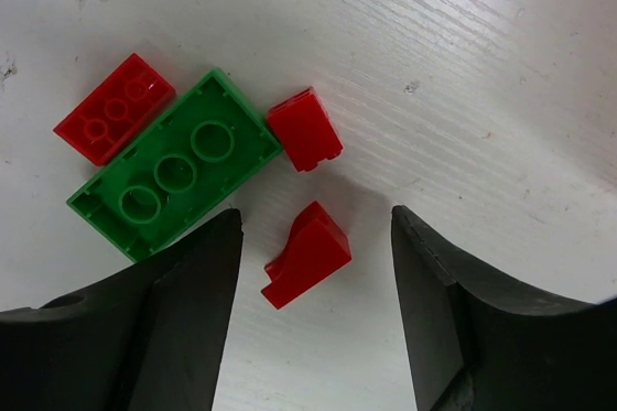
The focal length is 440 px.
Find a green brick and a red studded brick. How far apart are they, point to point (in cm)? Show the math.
Green brick: at (175, 164), depth ~ 13.6 cm
Red studded brick: at (115, 108), depth ~ 12.8 cm
Gap in the image plane ~ 2.3 cm
Depth gap = 13.6 - 12.8 = 0.8 cm
Straight-line distance = sqrt(gap in the image plane**2 + depth gap**2) = sqrt(2.3**2 + 0.8**2) = 2.4 cm
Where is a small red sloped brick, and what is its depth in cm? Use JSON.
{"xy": [306, 255], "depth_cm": 14.3}
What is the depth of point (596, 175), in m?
0.16
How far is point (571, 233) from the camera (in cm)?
16.5
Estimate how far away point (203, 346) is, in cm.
10.5
